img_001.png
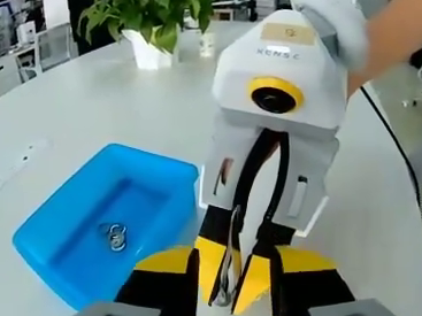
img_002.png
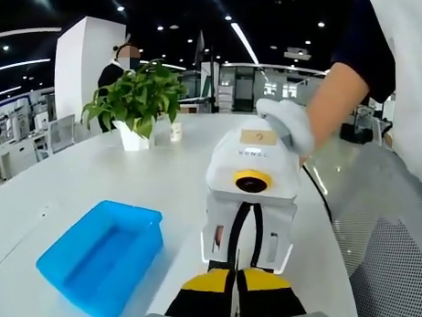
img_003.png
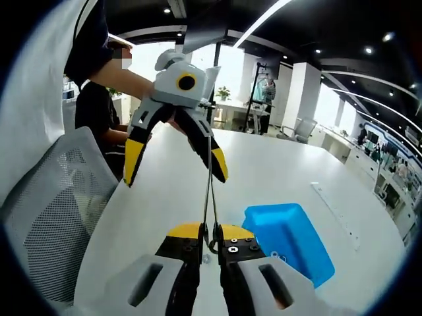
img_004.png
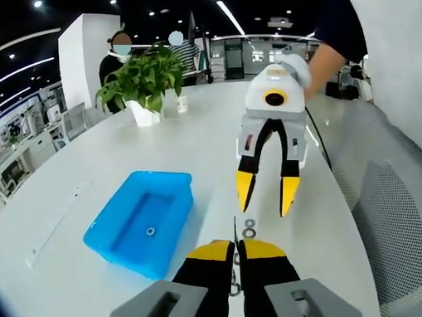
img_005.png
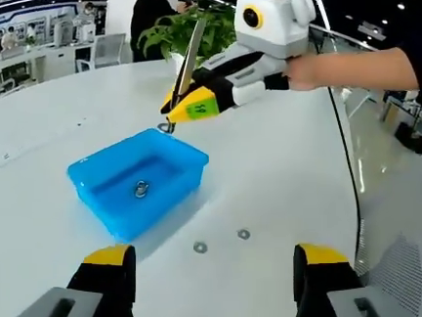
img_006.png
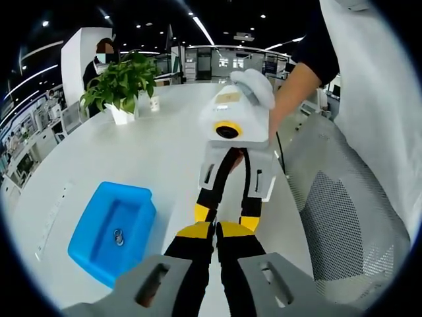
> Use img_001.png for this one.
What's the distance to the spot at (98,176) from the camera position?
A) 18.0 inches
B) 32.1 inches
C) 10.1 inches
C
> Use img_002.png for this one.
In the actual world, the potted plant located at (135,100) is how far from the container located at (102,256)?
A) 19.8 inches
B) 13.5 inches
A
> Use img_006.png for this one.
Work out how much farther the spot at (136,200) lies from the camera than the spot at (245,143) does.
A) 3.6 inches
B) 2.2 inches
B
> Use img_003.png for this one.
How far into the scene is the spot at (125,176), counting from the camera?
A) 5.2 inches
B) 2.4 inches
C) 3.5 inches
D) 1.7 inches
A
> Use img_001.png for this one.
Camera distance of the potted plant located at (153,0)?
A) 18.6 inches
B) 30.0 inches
A
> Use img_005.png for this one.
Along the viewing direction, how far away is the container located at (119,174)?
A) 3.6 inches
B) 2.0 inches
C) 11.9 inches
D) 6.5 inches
C
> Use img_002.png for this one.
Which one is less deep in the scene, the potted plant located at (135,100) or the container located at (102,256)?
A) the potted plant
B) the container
B
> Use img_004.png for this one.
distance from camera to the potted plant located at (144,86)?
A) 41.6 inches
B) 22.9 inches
B
